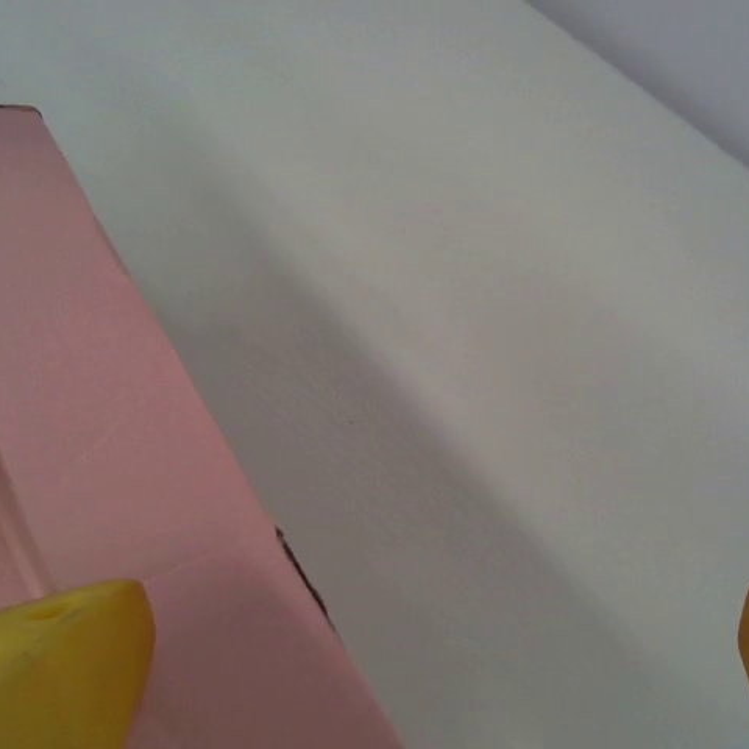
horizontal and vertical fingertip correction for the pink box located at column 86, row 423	Left: 0.08 m and up: 0.01 m
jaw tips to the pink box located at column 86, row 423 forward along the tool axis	0.04 m
